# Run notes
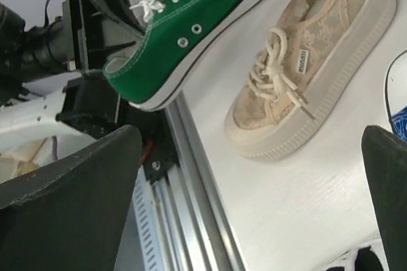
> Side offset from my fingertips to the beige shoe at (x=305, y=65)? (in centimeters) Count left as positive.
-5.0
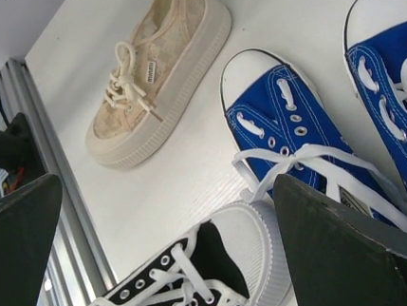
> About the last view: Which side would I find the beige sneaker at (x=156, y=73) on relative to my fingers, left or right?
left
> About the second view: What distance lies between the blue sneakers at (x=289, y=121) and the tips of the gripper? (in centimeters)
17.7
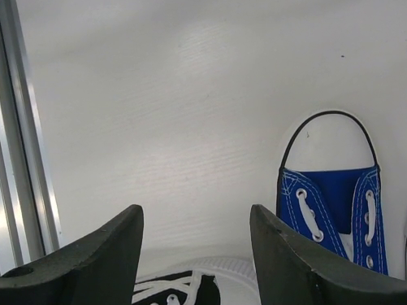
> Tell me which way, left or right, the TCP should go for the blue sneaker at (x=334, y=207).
right
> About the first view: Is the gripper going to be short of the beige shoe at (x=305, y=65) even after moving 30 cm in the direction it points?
No.
